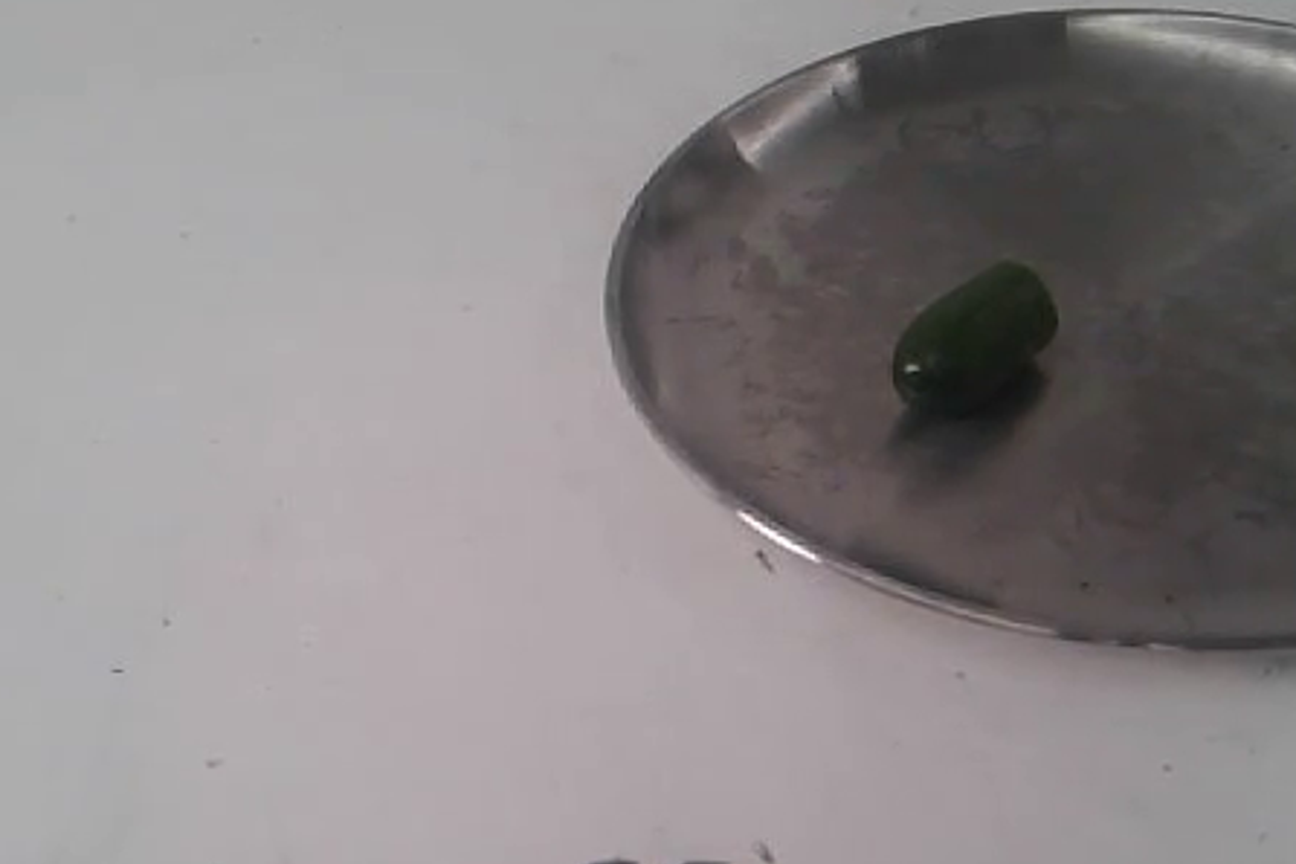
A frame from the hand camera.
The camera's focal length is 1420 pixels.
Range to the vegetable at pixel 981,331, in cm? 32.2 cm
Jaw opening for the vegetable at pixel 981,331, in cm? 2.4 cm
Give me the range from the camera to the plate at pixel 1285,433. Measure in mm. 315 mm
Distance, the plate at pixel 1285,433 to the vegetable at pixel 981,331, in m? 0.069 m
